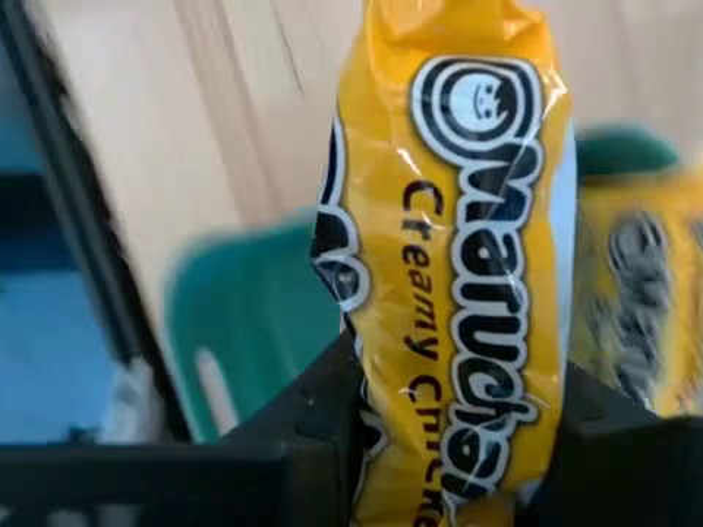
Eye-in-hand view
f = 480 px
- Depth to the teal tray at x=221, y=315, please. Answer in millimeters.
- 274 millimeters, roughly.
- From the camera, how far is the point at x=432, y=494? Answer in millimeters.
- It's about 67 millimeters away.
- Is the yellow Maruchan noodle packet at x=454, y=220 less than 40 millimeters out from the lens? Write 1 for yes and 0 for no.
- 0
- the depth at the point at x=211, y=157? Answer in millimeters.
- That's 260 millimeters.
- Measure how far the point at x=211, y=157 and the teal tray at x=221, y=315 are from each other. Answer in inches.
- About 3.4 inches, straight-line.
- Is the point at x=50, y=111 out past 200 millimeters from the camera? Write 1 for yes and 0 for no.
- 1
